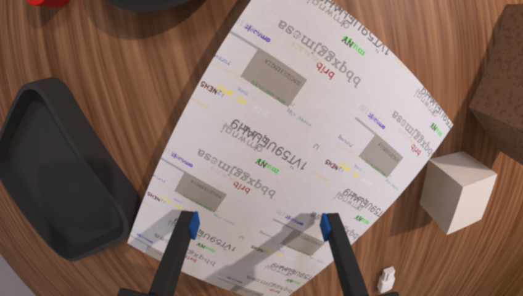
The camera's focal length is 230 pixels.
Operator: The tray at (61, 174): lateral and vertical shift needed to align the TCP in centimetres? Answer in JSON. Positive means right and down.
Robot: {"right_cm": -17.9, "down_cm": -0.4}
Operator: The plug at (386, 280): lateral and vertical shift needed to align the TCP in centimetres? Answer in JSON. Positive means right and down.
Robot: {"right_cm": 13.7, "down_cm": 12.4}
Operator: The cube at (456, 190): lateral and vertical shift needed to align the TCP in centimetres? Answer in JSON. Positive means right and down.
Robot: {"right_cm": 13.6, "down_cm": -1.3}
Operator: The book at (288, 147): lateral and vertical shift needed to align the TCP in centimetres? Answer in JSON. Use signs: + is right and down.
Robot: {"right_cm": 1.5, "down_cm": -3.8}
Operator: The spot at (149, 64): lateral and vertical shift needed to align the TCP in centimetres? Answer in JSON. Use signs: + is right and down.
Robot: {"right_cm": -6.9, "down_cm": -8.4}
